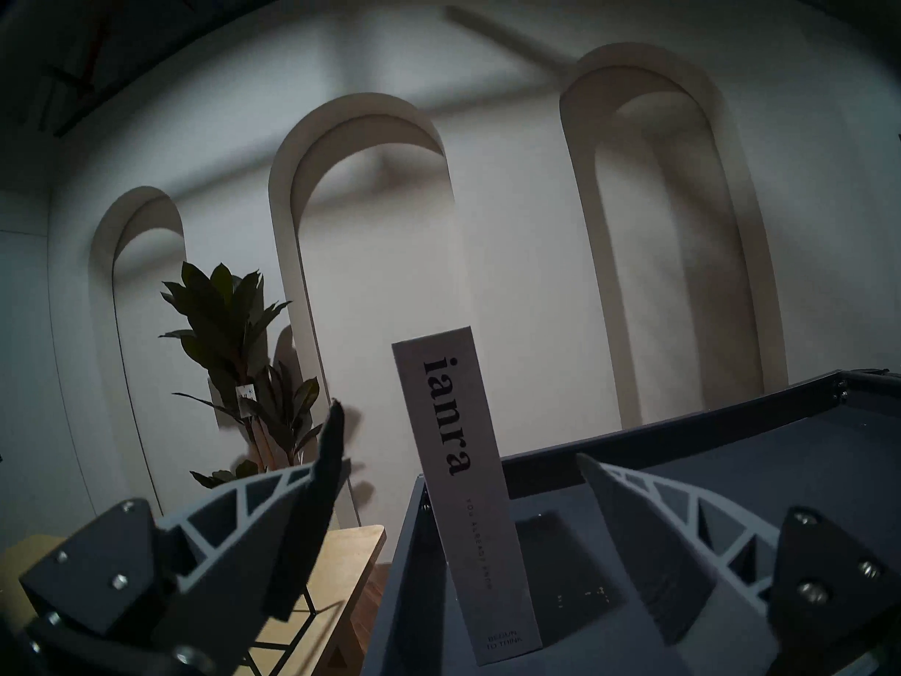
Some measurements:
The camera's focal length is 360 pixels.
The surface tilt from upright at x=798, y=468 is 90 deg.
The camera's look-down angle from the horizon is 1 deg.
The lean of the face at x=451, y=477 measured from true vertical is 2 deg.
